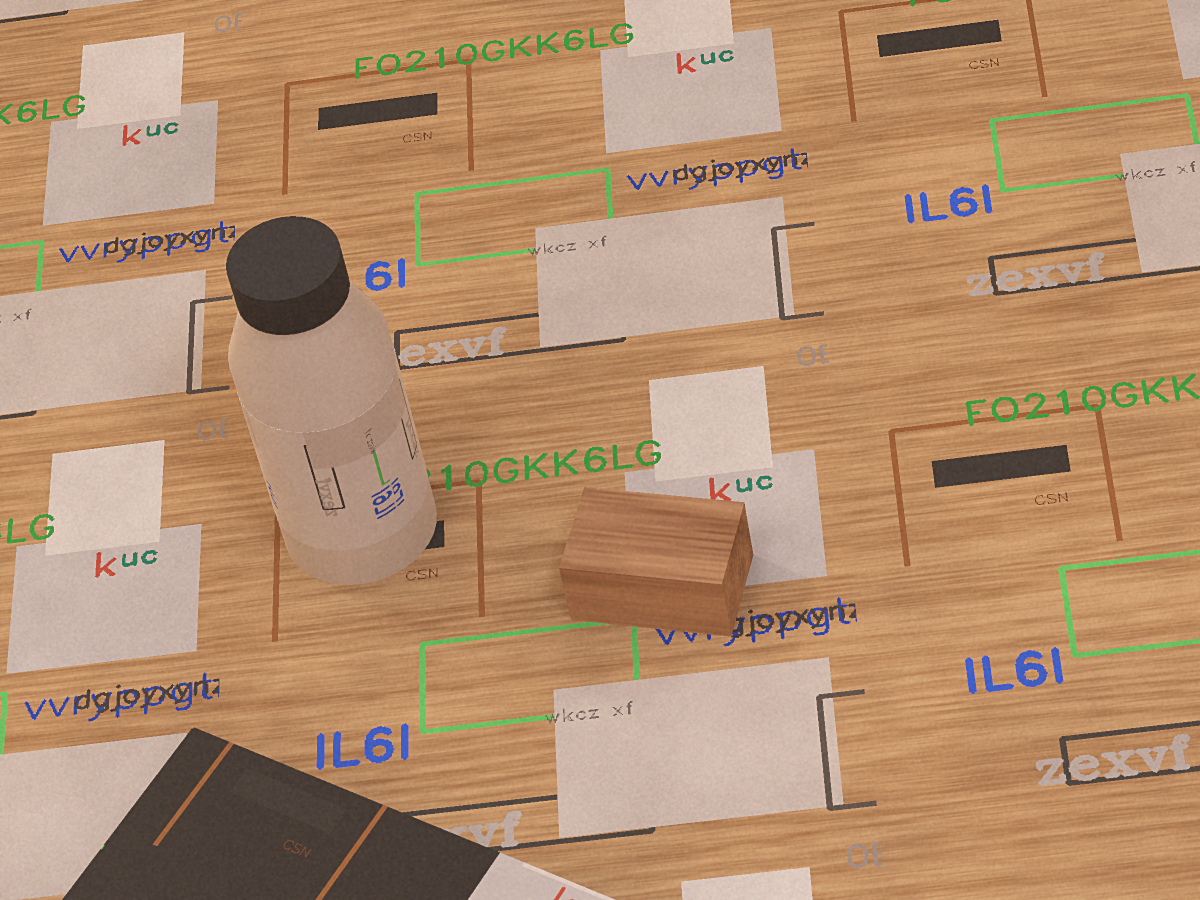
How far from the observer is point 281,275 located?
0.980m

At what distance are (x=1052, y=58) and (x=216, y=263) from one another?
0.257 meters

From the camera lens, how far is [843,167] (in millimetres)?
1129

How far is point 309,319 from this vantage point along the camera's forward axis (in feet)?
3.218

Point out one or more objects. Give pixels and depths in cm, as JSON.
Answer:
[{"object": "bottle", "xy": [326, 406], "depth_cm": 99.5}]

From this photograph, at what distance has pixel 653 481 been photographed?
1.059m

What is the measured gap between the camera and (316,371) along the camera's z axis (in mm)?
990

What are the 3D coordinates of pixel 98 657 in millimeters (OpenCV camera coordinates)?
(-137, 57, 1045)

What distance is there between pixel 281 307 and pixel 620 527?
0.371 feet

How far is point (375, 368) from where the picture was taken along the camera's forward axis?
0.999 meters

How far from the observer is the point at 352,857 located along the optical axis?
0.963 m

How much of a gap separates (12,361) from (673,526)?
0.224 m

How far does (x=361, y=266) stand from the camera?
3.707 ft

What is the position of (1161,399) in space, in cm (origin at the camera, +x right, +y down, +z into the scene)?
(15.5, -1.4, 105.3)

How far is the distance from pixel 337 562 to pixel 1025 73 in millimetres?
265

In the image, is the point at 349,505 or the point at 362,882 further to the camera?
the point at 349,505

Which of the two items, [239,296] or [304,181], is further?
[304,181]

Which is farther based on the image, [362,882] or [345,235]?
[345,235]
